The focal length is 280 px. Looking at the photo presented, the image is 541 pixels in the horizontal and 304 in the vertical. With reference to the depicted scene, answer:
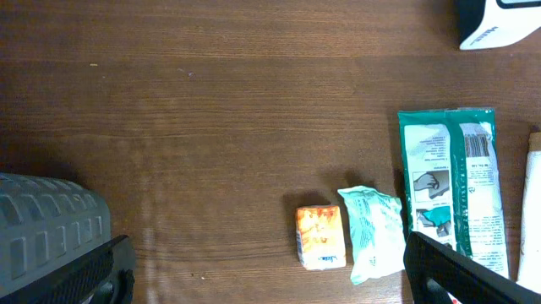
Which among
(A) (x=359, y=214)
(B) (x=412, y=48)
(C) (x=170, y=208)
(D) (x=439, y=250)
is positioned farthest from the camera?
(B) (x=412, y=48)

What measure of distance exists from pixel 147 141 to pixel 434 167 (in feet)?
1.235

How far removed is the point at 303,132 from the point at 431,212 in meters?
0.196

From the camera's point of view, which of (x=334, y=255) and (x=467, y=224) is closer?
(x=334, y=255)

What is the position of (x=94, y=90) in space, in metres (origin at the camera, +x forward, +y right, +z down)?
(0.358, -0.233, -0.081)

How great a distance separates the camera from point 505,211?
37.8cm

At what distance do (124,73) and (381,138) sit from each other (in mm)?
356

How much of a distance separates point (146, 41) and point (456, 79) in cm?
43.5

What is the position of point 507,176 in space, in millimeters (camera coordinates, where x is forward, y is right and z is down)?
(382, 332, 33)

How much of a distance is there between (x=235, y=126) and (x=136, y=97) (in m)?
0.136

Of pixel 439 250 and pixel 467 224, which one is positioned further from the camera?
pixel 467 224

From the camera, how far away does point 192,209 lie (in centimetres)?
35.4

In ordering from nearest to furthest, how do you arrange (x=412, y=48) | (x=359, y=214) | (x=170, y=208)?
(x=359, y=214) → (x=170, y=208) → (x=412, y=48)

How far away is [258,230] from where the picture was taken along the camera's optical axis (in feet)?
1.170

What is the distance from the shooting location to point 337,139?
1.219 feet

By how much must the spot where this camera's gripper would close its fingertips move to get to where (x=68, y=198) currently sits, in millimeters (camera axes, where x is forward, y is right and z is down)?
(168, -196, 10)

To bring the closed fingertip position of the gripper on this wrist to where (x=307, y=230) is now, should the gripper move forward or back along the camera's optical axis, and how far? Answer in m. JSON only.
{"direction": "forward", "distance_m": 0.241}

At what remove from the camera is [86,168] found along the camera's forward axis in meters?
0.350

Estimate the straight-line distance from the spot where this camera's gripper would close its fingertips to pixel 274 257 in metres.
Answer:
0.280

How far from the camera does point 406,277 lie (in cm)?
36.4

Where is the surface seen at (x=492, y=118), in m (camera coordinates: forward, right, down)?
(0.375, 0.305, -0.047)

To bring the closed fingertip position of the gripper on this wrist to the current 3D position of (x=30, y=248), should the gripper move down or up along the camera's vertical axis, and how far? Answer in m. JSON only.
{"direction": "down", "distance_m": 0.035}

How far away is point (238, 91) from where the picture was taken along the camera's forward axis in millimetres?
369

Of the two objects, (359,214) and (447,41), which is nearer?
(359,214)

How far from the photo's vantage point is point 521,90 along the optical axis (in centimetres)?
39.2

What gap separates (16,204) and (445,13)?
0.534 meters

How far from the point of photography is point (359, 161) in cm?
37.1
